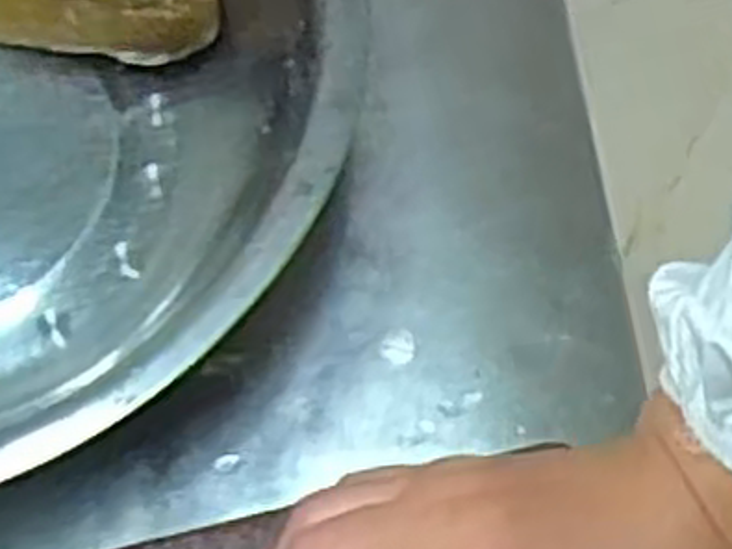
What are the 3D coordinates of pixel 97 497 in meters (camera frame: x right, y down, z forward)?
(-0.090, 0.075, 0.457)

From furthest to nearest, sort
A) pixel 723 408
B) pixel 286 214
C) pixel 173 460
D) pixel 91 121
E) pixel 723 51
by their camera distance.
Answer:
pixel 723 51 > pixel 91 121 > pixel 173 460 > pixel 286 214 > pixel 723 408

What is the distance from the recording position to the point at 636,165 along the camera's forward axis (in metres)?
1.40

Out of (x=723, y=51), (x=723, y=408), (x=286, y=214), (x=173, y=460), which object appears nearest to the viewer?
(x=723, y=408)

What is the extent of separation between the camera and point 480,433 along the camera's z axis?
1.554 feet

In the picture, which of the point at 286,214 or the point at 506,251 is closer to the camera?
the point at 286,214

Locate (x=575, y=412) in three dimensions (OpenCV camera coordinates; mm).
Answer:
(74, 48, 478)

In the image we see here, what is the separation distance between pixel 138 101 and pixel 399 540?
0.782ft

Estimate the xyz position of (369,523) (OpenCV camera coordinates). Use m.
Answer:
(0.001, 0.068, 0.370)

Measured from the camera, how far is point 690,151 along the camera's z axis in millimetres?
1397

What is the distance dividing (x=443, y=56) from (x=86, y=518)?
23.2 centimetres

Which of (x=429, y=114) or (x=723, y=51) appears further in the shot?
(x=723, y=51)

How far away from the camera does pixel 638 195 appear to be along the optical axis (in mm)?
1384

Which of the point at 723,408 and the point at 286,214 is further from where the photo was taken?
the point at 286,214

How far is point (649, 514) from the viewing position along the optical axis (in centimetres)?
35.9

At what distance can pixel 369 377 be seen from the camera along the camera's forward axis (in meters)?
0.48

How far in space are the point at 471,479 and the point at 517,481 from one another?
1.3 centimetres

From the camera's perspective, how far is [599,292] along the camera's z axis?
49.5cm

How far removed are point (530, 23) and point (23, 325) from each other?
238 millimetres

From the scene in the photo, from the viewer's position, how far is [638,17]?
147.9 centimetres

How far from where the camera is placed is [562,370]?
19.09 inches

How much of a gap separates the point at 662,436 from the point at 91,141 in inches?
10.11

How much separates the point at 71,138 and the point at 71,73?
30 millimetres
